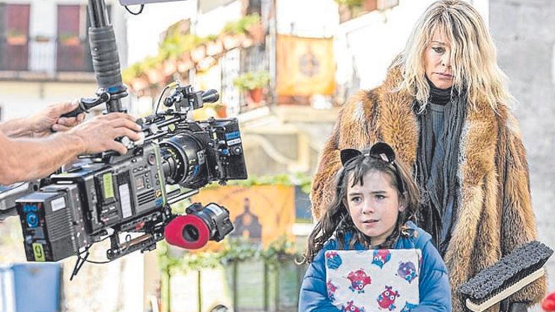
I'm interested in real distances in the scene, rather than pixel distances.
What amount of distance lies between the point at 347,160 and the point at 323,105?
46.3ft

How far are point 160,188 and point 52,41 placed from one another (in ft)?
128

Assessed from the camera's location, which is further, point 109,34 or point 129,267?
point 129,267

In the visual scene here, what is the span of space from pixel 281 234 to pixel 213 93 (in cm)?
960

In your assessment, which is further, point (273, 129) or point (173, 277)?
point (273, 129)

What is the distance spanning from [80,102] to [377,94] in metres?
1.47

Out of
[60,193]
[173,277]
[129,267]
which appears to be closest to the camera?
[60,193]

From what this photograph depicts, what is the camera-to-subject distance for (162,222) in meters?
5.55

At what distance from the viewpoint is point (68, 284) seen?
31872 mm

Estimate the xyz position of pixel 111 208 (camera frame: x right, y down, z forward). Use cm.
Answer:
(-43, 14, 518)

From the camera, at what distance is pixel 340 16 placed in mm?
17729

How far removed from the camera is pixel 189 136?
5880 mm

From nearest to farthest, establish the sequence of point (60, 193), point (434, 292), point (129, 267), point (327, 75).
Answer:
point (60, 193), point (434, 292), point (327, 75), point (129, 267)

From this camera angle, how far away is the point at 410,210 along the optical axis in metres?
6.07

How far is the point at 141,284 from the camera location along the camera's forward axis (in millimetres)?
23880

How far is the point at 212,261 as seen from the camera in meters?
14.7

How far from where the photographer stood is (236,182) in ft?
50.6

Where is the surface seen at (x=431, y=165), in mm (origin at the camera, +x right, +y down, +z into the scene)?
(523, 33, 6781)

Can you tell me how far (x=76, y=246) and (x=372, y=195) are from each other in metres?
1.28

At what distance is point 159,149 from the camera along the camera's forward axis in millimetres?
5537

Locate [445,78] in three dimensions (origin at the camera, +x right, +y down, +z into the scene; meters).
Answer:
(0.57, -0.26, 6.77)

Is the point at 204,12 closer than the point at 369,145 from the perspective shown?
No

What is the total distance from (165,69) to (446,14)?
64.0 feet
